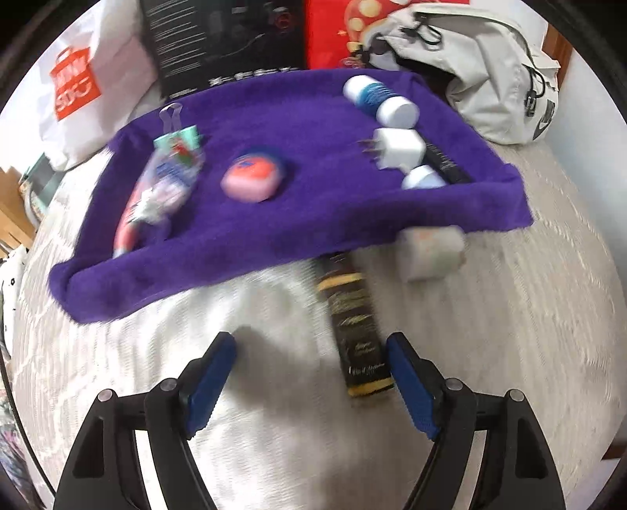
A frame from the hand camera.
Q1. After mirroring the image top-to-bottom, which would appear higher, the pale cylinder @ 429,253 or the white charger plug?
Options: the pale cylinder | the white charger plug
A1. the pale cylinder

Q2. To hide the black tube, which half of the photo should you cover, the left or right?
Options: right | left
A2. right

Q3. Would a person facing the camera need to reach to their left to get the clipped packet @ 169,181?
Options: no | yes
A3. no

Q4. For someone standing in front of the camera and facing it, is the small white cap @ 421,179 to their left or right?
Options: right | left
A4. left

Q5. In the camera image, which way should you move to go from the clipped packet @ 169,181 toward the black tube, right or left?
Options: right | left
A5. right

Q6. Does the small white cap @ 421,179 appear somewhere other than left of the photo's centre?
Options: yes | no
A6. yes

